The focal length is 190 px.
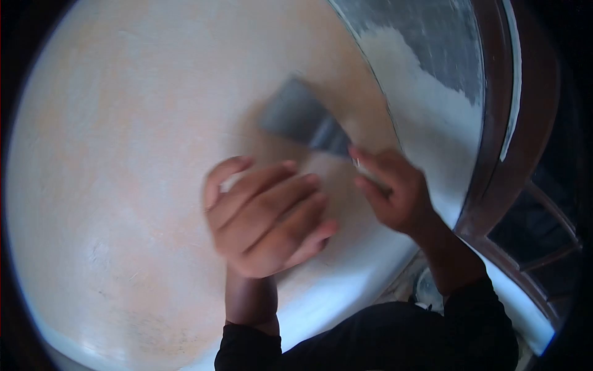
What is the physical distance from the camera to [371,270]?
678 mm

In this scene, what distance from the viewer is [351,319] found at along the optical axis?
1.341 feet

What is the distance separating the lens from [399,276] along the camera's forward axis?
1160 mm

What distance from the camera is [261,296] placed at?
263mm

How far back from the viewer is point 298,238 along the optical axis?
12.5cm

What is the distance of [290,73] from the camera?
0.192 meters

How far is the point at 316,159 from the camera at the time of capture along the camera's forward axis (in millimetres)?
277

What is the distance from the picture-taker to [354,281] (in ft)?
2.068

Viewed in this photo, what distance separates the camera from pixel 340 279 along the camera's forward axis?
0.542 m
